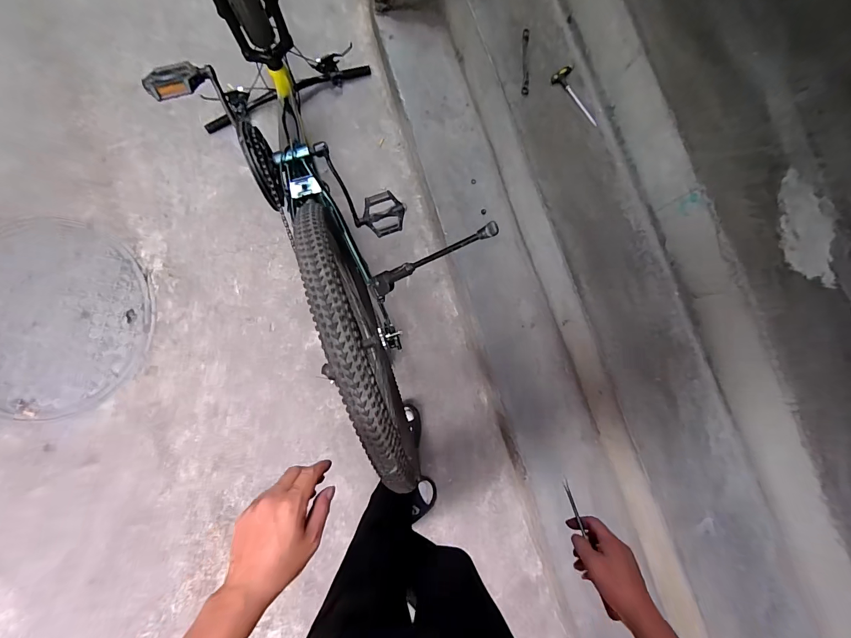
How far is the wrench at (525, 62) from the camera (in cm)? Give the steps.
Opposite edges: (526, 28), (525, 96)
Actual size across the view ≈ 21.5 cm
Apparent size = √((526 − 525)² + (96 − 28)²) = 68 px
Focal length ≈ 360 px
Distance from the camera = focal length × actual size / apparent size = 360 × 21.5 / 68 = 113.8 cm
